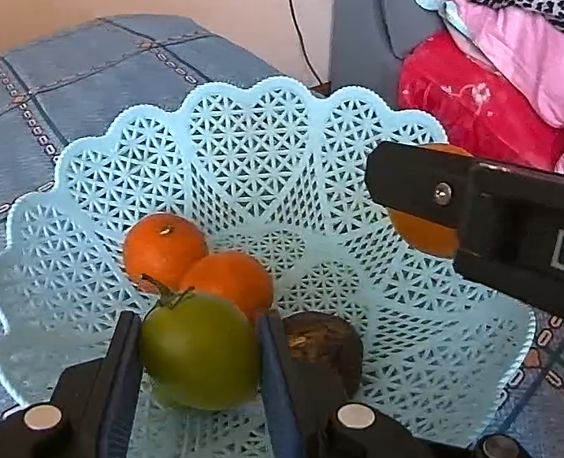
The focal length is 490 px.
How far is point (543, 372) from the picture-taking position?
7.95 inches

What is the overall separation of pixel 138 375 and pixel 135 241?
10.9 centimetres

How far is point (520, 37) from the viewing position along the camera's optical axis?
3.510 ft

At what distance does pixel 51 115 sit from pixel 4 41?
2.762ft

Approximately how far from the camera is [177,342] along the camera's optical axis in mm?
106

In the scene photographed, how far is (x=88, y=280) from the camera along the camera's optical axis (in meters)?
0.206

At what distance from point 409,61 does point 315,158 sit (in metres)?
1.240

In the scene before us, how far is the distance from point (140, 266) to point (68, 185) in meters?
0.055

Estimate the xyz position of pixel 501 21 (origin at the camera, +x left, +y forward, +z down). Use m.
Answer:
(-0.597, 1.097, -0.522)

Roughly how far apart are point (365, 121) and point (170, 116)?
10.3 centimetres

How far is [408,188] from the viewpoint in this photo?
0.117m

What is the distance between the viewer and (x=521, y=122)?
114.2cm

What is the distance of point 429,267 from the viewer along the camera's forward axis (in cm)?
21.5

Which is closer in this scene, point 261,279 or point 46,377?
point 46,377

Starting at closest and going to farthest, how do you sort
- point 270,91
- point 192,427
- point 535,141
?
point 192,427 → point 270,91 → point 535,141

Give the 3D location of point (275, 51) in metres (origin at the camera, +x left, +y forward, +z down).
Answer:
(0.010, 1.476, -0.563)

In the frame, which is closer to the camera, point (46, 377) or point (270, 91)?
point (46, 377)

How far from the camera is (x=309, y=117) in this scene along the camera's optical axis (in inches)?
10.07

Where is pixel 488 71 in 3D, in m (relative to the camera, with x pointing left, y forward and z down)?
(-0.585, 1.202, -0.417)

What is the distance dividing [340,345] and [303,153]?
11.6 cm

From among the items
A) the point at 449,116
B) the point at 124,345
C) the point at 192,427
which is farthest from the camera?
the point at 449,116

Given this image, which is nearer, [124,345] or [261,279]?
[124,345]

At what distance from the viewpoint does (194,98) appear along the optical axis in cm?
25.1
